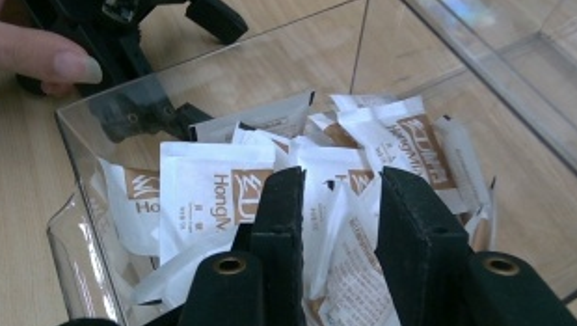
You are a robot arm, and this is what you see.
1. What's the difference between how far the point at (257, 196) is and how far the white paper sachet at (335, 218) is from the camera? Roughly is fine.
3 centimeters
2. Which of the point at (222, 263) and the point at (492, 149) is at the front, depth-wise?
the point at (222, 263)
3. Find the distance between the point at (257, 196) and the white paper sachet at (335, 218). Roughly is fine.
4 centimeters
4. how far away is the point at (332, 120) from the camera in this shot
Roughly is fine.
21 centimeters
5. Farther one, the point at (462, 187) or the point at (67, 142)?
the point at (462, 187)
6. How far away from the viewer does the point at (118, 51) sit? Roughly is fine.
22 centimeters
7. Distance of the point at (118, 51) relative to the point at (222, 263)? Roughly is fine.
18 centimeters
